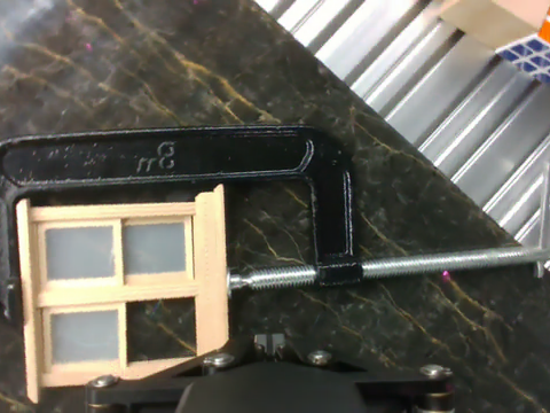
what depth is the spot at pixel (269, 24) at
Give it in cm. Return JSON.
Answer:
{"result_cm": 41}
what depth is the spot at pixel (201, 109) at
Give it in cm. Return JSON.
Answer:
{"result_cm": 41}
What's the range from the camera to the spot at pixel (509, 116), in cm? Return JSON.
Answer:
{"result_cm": 45}
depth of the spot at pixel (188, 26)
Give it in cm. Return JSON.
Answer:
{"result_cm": 40}
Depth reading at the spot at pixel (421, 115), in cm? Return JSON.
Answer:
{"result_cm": 44}
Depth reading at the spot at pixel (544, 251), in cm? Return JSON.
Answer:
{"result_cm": 45}
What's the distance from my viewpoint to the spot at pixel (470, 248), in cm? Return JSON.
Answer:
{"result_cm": 45}
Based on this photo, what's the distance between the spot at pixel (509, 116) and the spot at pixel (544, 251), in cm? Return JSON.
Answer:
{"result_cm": 12}
